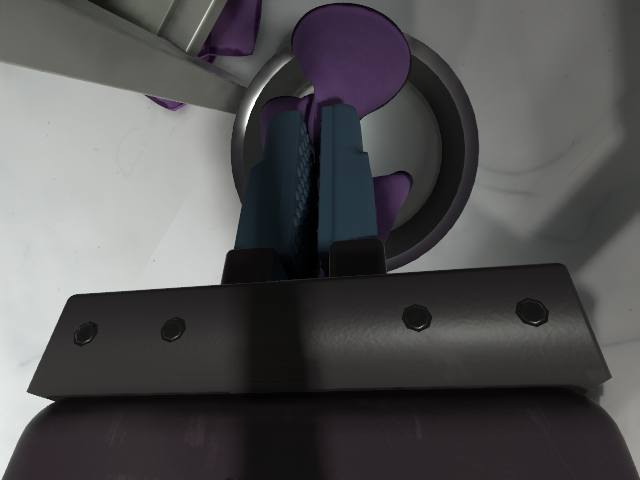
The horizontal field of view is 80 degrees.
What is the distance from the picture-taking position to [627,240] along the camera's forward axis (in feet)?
1.21

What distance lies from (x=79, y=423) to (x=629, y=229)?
45.6cm

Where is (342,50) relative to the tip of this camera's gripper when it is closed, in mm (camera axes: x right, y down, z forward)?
(8, -44, 17)

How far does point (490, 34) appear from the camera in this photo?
0.34 m

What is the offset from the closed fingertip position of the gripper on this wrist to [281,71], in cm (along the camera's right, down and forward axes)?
(-2.9, -9.7, 15.4)

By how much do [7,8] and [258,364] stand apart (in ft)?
0.42

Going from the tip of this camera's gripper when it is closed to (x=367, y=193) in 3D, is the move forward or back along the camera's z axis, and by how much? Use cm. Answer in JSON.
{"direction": "back", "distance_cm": 3.9}

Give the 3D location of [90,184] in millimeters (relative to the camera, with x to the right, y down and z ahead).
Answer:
(-257, -62, 426)

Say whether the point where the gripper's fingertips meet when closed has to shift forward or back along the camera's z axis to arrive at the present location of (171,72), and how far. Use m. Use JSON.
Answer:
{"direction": "forward", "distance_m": 0.073}

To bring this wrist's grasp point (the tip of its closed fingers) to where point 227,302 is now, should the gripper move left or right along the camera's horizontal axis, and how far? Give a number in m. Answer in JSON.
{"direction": "left", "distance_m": 0.018}

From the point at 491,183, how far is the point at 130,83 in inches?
12.67

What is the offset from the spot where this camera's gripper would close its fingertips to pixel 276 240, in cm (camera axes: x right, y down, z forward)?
(-1.0, 2.9, -4.2)

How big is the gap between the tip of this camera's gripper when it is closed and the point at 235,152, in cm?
18.2

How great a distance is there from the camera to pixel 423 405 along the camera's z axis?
0.06 metres

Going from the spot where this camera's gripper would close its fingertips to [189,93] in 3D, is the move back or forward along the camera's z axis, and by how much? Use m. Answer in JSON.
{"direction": "forward", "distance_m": 0.104}

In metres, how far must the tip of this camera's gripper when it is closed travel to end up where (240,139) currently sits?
0.18

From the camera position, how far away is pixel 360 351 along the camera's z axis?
6.1 centimetres

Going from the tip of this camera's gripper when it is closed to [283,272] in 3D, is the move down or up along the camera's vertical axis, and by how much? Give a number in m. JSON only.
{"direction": "down", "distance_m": 0.036}

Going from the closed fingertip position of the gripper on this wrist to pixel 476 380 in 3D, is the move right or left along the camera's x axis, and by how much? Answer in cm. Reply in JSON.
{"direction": "right", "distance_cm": 2.2}

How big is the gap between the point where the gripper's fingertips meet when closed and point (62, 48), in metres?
0.10
